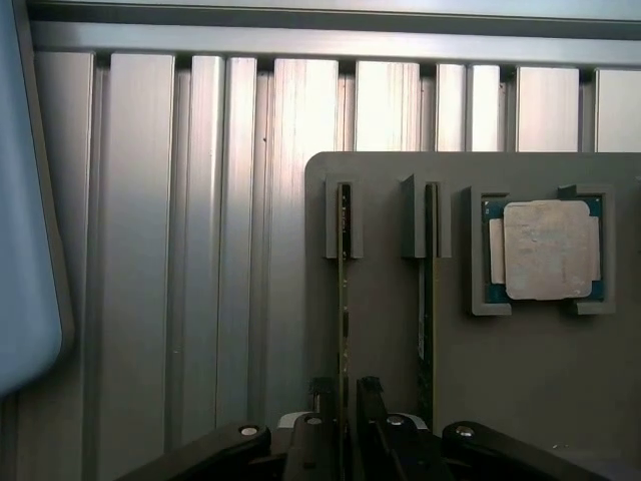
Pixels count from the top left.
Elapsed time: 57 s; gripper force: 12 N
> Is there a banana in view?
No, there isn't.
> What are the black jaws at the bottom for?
Gripping objects
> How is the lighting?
It is uneven, with bright glare on the metal at the top and darker areas toward the edges.
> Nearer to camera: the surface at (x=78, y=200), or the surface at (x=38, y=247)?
surface at (x=38, y=247)
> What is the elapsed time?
57 s
